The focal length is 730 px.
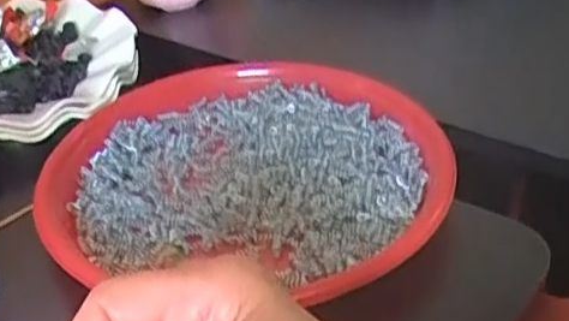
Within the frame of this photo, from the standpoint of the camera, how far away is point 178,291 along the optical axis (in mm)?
248

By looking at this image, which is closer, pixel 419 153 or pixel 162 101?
pixel 419 153

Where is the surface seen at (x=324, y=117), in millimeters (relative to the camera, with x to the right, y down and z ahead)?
(26, -28, 479)

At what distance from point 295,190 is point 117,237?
10.6 cm

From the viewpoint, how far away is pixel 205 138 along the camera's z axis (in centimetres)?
49.0

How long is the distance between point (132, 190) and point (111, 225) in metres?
0.035

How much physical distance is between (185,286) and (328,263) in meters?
0.144

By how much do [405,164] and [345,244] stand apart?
0.239 ft

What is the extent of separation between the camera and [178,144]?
0.482 m

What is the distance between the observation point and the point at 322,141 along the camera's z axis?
0.454 m

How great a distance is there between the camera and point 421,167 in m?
0.430

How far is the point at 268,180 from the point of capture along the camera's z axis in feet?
1.423

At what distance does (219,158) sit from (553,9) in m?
0.368

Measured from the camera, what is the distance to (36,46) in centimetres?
56.6

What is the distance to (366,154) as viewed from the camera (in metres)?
0.446

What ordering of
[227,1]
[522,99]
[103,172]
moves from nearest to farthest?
[103,172] < [227,1] < [522,99]

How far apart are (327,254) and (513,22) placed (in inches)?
15.73

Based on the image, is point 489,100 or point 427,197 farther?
point 489,100

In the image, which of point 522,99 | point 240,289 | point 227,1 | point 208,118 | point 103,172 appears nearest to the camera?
point 240,289

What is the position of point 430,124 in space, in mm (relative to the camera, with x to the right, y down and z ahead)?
(88, -22, 441)

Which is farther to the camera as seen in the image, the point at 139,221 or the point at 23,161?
the point at 23,161

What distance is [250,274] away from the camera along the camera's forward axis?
24.9 cm

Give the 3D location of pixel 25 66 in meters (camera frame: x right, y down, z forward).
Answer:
(-0.196, -0.071, 0.545)
